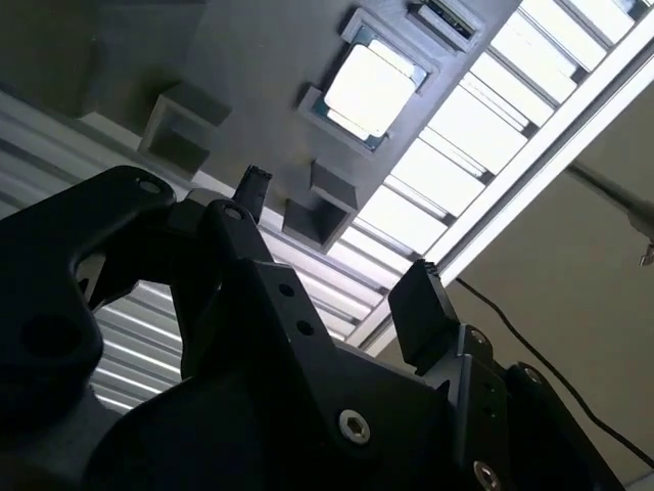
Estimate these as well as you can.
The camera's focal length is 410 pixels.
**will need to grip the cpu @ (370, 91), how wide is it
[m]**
0.042 metres

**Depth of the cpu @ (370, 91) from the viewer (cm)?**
23.0 centimetres

